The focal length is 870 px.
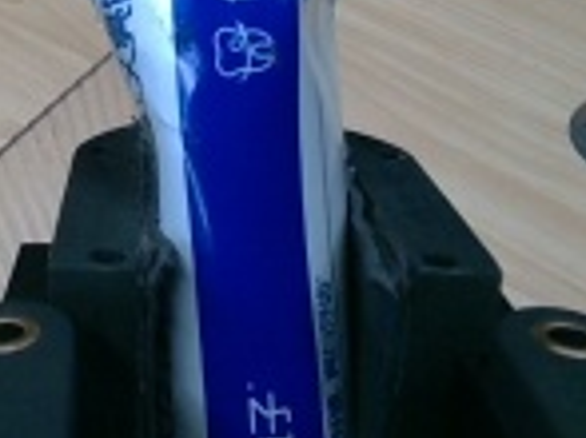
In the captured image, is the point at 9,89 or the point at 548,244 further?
the point at 9,89

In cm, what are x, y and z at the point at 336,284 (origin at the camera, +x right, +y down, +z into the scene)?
(0.4, 0.7, 8.9)

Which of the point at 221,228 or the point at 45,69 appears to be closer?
the point at 221,228

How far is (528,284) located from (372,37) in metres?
0.139

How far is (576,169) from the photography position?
1.219ft

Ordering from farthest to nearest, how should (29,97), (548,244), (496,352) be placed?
1. (29,97)
2. (548,244)
3. (496,352)

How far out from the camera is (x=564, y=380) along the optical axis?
0.235 ft

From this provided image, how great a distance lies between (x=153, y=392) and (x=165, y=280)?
0.035ft

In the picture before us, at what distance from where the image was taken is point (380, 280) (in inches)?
3.23

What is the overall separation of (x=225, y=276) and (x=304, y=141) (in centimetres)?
1.6

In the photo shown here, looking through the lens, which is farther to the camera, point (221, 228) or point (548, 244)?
point (548, 244)

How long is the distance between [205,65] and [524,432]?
4.3cm

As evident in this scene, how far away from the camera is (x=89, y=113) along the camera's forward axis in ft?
0.791

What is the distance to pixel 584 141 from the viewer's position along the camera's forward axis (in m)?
0.386

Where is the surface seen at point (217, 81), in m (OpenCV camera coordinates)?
(-0.008, -0.014, 0.085)

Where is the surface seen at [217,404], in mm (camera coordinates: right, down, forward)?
(-8, 18, 86)

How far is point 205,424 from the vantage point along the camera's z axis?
8.6 centimetres

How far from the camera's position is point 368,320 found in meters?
0.086

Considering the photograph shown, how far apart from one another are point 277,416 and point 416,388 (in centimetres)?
1.4

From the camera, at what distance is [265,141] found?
8.6 centimetres

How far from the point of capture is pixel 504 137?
37.9 cm

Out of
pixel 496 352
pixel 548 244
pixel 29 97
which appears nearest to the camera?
pixel 496 352

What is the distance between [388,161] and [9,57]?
33.3 cm
